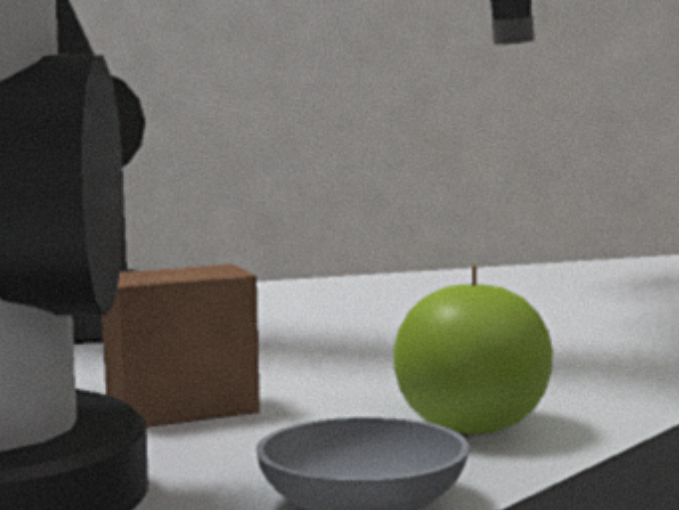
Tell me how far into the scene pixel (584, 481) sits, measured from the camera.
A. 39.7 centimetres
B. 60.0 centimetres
B. 60.0 centimetres
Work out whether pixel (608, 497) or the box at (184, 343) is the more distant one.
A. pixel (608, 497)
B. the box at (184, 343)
B. the box at (184, 343)
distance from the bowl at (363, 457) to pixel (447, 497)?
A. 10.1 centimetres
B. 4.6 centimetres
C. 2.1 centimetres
B. 4.6 centimetres
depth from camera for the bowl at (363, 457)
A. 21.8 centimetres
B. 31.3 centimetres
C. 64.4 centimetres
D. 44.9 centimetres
C. 64.4 centimetres
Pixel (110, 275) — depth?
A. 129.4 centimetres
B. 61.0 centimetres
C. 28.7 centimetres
B. 61.0 centimetres
